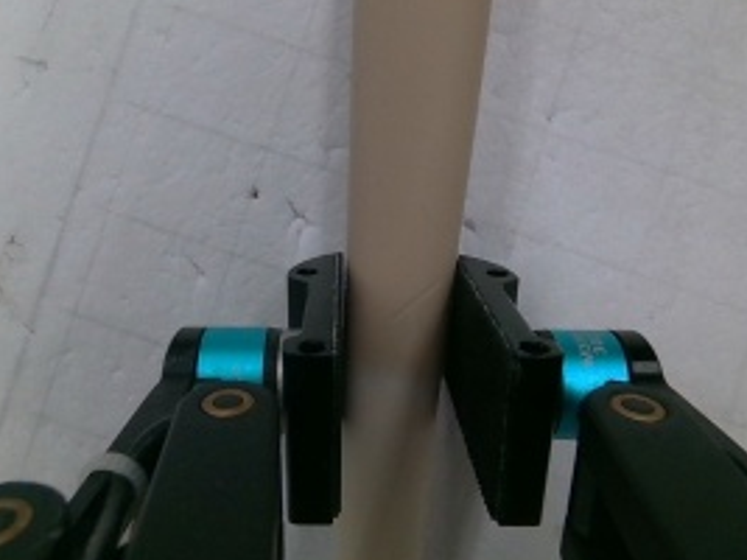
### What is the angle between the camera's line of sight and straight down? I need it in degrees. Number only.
4

